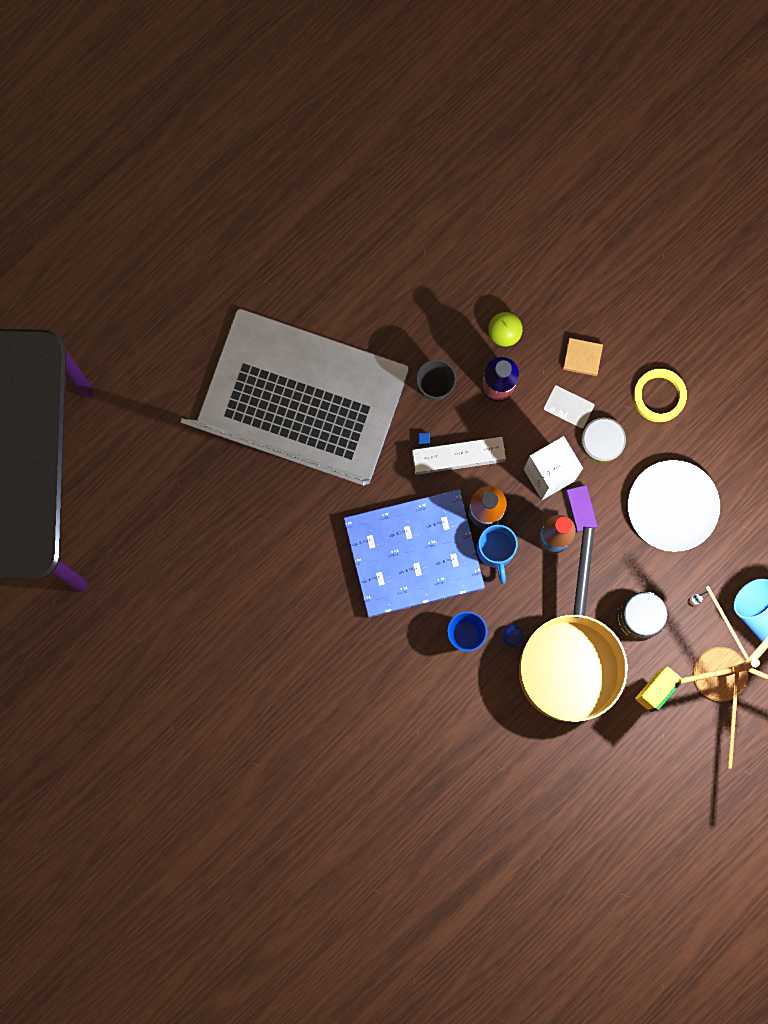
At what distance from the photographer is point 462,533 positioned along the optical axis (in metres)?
4.40

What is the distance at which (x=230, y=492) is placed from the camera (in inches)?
174.52

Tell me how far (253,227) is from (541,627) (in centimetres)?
97.7

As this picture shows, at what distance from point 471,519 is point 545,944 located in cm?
82.2

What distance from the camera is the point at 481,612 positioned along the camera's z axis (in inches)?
173.52

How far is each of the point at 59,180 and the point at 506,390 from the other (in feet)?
3.23

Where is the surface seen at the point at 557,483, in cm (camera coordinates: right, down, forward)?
(32.4, -5.3, 425.9)

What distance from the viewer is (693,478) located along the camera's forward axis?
4420 mm

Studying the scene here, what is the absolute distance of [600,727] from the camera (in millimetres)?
4382

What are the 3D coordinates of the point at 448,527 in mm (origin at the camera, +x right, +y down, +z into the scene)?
(124, 30, 4399)

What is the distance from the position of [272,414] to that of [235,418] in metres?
0.07

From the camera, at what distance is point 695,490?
4.43 metres

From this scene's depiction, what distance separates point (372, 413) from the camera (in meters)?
4.44

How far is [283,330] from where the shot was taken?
445.9 cm
